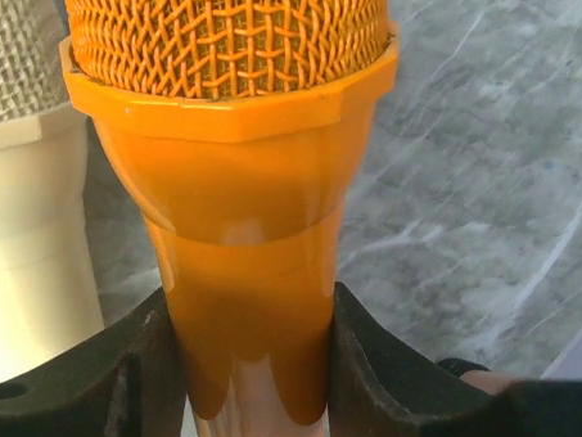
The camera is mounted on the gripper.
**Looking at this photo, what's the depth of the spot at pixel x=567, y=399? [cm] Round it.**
The distance between the lens and the spot at pixel x=567, y=399 is 3 centimeters.

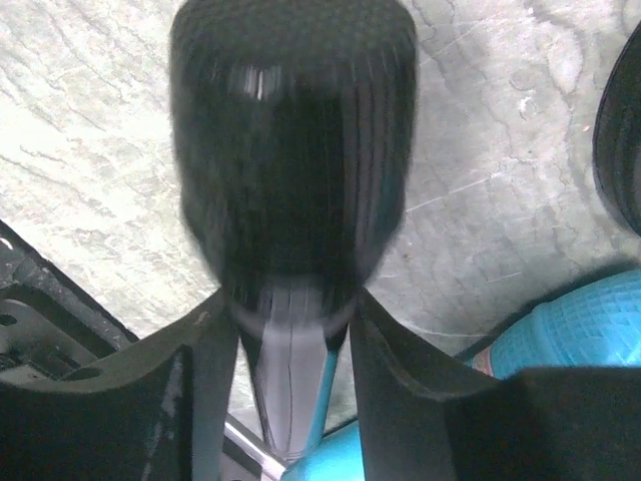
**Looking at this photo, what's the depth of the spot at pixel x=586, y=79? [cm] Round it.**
The distance between the lens and the spot at pixel x=586, y=79 is 12 centimeters.

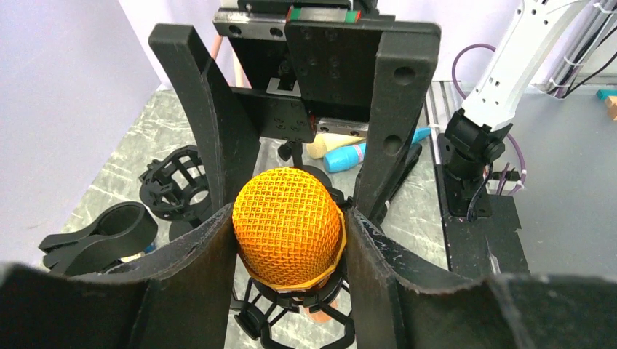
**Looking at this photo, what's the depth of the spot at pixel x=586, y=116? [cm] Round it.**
The distance between the lens and the spot at pixel x=586, y=116 is 67 centimeters.

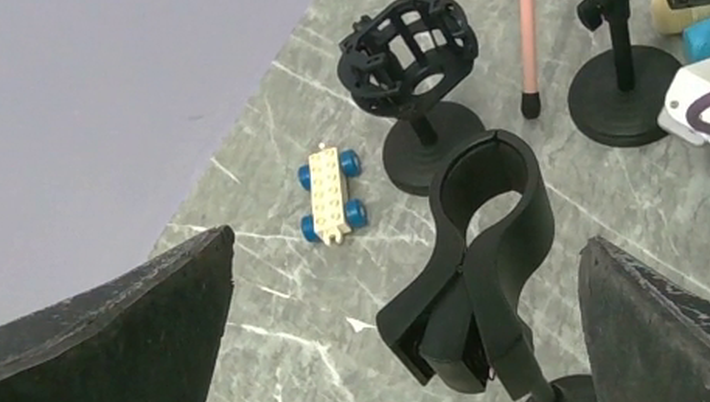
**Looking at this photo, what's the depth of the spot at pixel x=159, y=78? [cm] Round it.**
The distance between the lens and the spot at pixel x=159, y=78 is 75 centimeters.

